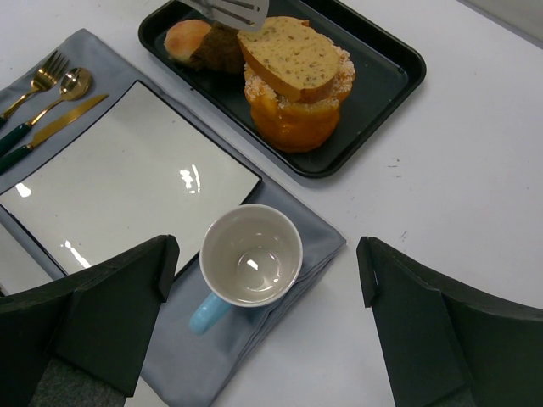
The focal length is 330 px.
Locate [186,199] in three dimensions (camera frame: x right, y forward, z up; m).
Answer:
(-0.105, 0.375, 0.002)

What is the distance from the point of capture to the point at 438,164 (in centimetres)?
40.3

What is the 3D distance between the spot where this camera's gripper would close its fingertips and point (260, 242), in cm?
18.6

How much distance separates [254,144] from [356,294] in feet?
0.693

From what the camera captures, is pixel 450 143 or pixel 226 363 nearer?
pixel 226 363

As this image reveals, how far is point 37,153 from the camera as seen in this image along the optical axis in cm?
40.6

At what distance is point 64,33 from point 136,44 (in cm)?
10.9

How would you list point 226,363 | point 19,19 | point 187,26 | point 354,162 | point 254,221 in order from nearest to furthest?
point 254,221 → point 226,363 → point 354,162 → point 187,26 → point 19,19

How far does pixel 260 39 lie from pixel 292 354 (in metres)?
0.320

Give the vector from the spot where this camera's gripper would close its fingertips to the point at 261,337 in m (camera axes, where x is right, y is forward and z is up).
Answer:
(-0.011, 0.181, -0.117)

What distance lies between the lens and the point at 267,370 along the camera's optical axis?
12.84 inches

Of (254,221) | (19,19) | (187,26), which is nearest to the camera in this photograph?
(254,221)

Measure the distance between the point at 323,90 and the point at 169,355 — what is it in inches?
11.73

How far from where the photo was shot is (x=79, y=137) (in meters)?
0.402

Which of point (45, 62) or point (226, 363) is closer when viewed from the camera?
point (226, 363)

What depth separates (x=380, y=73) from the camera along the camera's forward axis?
0.451 m

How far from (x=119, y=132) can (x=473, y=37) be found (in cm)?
50.3

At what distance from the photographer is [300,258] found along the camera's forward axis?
0.856 feet

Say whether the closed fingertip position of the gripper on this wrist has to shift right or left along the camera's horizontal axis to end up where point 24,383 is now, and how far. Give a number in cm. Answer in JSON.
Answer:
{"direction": "left", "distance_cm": 4.8}

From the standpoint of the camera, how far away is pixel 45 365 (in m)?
0.074

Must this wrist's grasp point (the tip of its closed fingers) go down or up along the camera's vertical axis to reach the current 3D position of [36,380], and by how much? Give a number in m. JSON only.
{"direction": "down", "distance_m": 0.020}

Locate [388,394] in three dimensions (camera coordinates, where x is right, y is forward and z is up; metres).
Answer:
(0.105, 0.319, -0.187)

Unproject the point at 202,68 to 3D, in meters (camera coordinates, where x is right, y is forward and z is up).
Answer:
(-0.104, 0.448, 0.179)

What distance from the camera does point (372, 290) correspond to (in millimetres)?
133

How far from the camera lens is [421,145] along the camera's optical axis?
412 mm

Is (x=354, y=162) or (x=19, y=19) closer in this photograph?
(x=354, y=162)

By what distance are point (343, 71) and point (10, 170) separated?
0.410 meters
